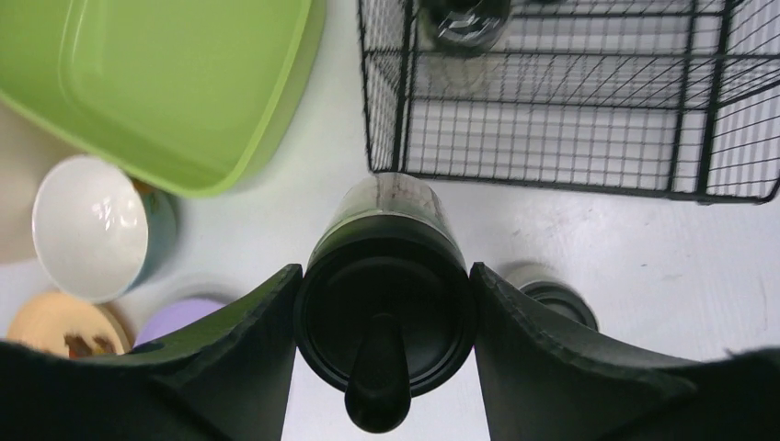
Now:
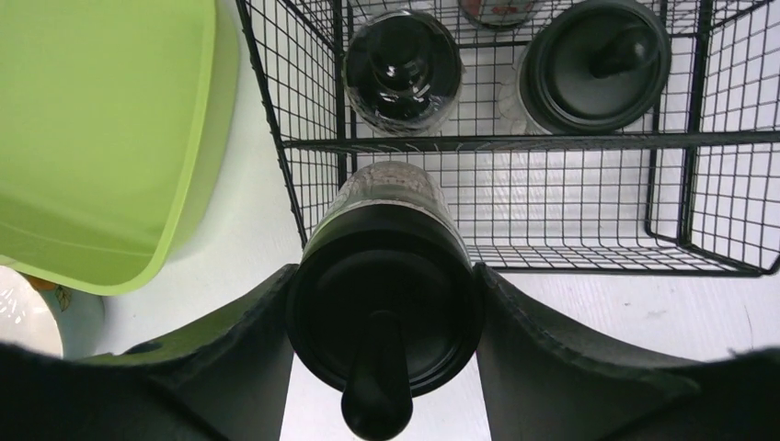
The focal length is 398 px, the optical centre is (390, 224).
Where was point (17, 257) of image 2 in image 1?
[127, 161]
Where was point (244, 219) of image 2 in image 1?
[307, 158]
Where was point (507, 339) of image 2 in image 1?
on the gripper
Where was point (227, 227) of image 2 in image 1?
[292, 165]
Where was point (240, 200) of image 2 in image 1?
[306, 142]
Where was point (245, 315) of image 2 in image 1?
on the gripper
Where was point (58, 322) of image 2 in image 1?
[147, 219]
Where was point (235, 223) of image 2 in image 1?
[299, 162]
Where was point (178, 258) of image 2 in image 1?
[246, 189]
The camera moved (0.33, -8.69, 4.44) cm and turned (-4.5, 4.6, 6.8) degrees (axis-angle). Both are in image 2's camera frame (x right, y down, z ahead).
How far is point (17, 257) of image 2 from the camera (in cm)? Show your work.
In image 1: (127, 161)
Lens distortion: small
Without the rotation = (127, 161) rotated by (4.5, -4.6, -6.8) degrees = (66, 160)
Shift in y = 160 - 257 = -97 px
Pixels from centre = 160 - 224 = -64 px
Depth = (focal length · move down - pixels from centre · move ahead) / shift = (398 · (-8.69) - (-64) · 4.44) / (-97) = (-3458.62 - (-284.16)) / (-97) = -3174.46 / (-97) = 32.7 cm
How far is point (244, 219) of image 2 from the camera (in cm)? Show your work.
In image 1: (307, 158)
Lens distortion: small
Without the rotation = (307, 158) rotated by (4.5, -4.6, -6.8) degrees = (262, 136)
Shift in y = 136 - 219 = -83 px
Pixels from centre = 136 - 224 = -88 px
Depth = (focal length · move down - pixels from centre · move ahead) / shift = (398 · (-8.69) - (-88) · 4.44) / (-83) = (-3458.62 - (-390.72)) / (-83) = -3067.9 / (-83) = 37.0 cm
